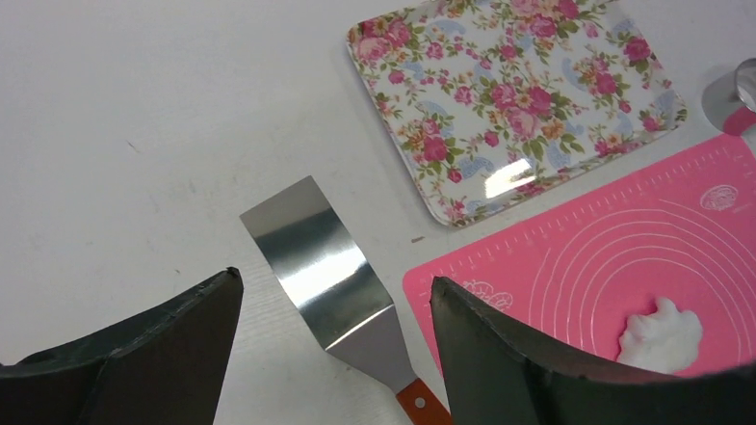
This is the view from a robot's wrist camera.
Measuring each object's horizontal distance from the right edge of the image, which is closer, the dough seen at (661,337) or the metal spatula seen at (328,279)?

The dough.

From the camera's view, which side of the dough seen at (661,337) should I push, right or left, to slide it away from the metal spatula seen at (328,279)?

Left.

